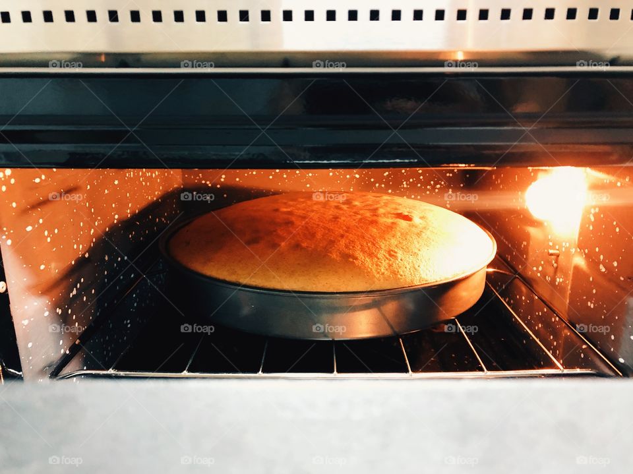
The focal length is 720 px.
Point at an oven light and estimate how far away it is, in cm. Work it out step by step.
Location: (559, 198)
Endpoints: (552, 229), (566, 167)
Span in pixels = √((566 − 552)² + (229 − 167)²) = 64 px
Physical span ≈ 4.6 cm
Depth = focal length × physical span / span in pixels = 720 × 4.6 / 64 = 51.7 cm
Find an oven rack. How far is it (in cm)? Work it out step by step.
Location: (355, 356)
Endpoints: (59, 376), (589, 345)
Span in pixels = √((589 − 59)² + (376 − 345)²) = 531 px
Physical span ≈ 39.3 cm
Depth = focal length × physical span / span in pixels = 720 × 39.3 / 531 = 53.3 cm
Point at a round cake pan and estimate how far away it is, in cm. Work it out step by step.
Location: (320, 304)
Endpoints: (170, 296), (473, 304)
Span in pixels = √((473 − 170)² + (304 − 296)²) = 303 px
Physical span ≈ 19.8 cm
Depth = focal length × physical span / span in pixels = 720 × 19.8 / 303 = 47.0 cm
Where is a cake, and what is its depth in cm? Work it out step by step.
Location: (331, 242)
Endpoints: (168, 244), (492, 242)
Span in pixels = √((492 − 168)² + (244 − 242)²) = 324 px
Physical span ≈ 22.7 cm
Depth = focal length × physical span / span in pixels = 720 × 22.7 / 324 = 50.4 cm
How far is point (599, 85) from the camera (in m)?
0.350
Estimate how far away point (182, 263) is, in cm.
49.2
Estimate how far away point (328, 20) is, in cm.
34.9
